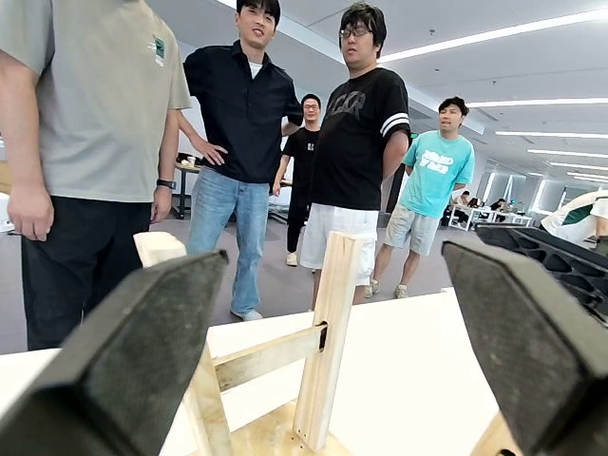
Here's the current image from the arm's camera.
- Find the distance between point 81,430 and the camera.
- About 47mm.
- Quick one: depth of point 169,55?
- About 865mm.
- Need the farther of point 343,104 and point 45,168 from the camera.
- Point 343,104.
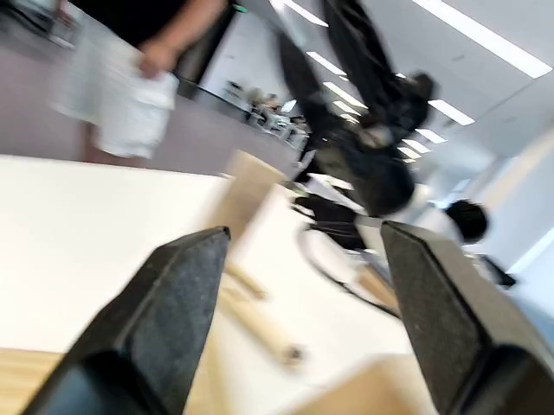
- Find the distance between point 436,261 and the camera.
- About 64mm.
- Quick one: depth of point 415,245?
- About 73mm.
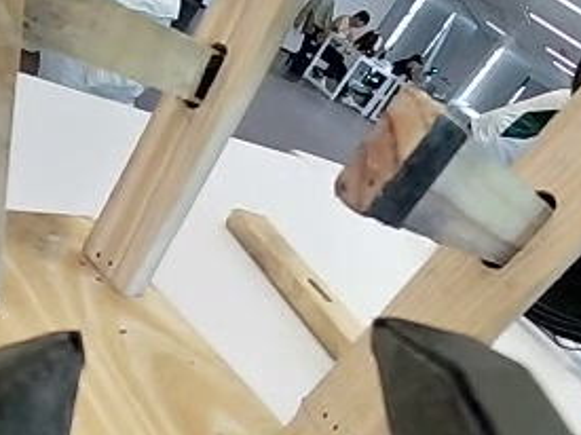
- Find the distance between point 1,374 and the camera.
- About 70mm.
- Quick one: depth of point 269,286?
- About 523mm.
